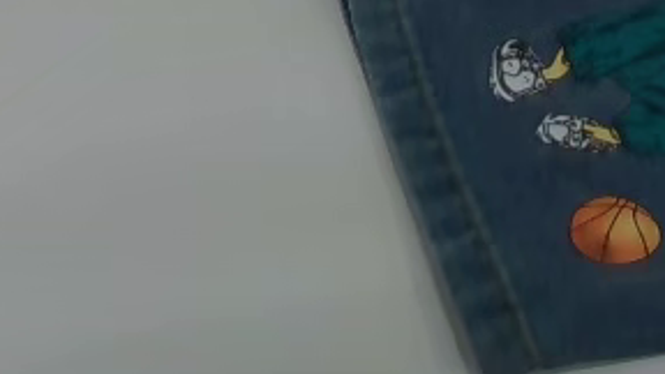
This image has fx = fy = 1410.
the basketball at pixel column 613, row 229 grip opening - 0.024 metres
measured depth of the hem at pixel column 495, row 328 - 0.386 metres
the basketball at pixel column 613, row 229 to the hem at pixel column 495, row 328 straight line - 0.046 metres
